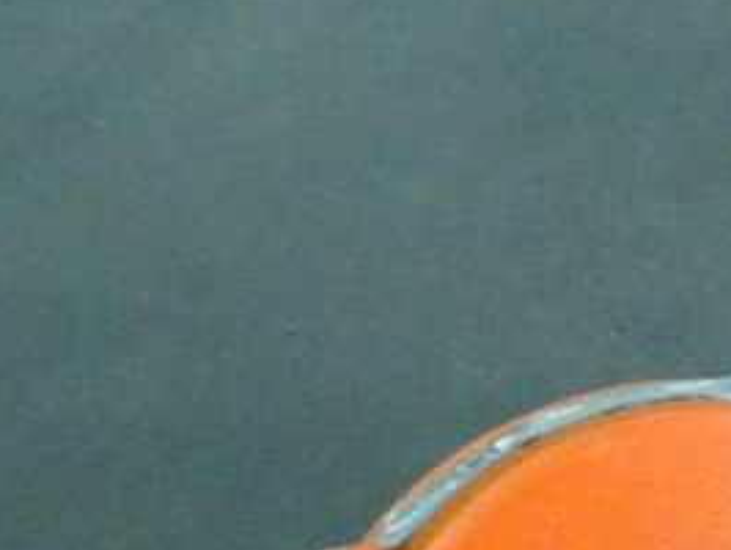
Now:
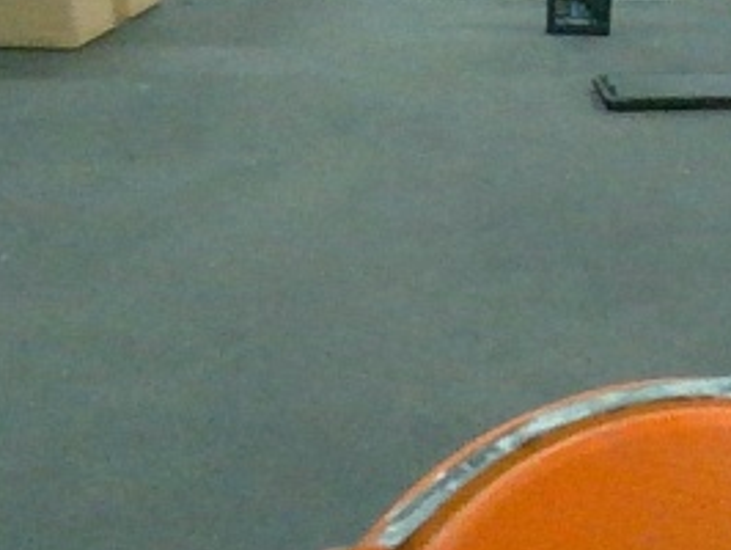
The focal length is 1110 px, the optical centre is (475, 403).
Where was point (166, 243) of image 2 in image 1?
[96, 125]
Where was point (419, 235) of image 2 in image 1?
[430, 79]
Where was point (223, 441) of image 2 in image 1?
[214, 468]
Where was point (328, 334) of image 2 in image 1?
[333, 259]
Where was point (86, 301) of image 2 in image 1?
out of view
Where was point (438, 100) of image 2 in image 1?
out of view
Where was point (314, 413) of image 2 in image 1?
[334, 405]
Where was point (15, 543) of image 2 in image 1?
out of view
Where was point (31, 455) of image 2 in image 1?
out of view
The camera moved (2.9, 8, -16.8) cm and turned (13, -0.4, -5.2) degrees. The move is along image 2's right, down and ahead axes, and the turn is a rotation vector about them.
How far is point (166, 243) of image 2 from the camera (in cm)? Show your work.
Same point in image 1: (96, 125)
Lens distortion: small
Without the rotation = (96, 125) rotated by (-13, 0.4, 5.2) degrees = (132, 351)
Disparity in y = 351 − 243 = 108 px
Pixels from centre = 351 − 403 = -52 px
Depth = (focal length × move down − pixels from centre × move ahead) / disparity = (1110 × 8 − (-52) × (-16.8)) / 108 = (8880 − 873.6) / 108 = 8006.4 / 108 = 74.1 cm
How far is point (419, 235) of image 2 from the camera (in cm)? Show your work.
Same point in image 1: (430, 79)
Lens distortion: small
Without the rotation = (430, 79) rotated by (-13, 0.4, 5.2) degrees = (457, 337)
Disparity in y = 337 − 235 = 102 px
Pixels from centre = 337 − 403 = -66 px
Depth = (focal length × move down − pixels from centre × move ahead) / disparity = (1110 × 8 − (-66) × (-16.8)) / 102 = (8880 − 1108.8) / 102 = 7771.2 / 102 = 76.2 cm
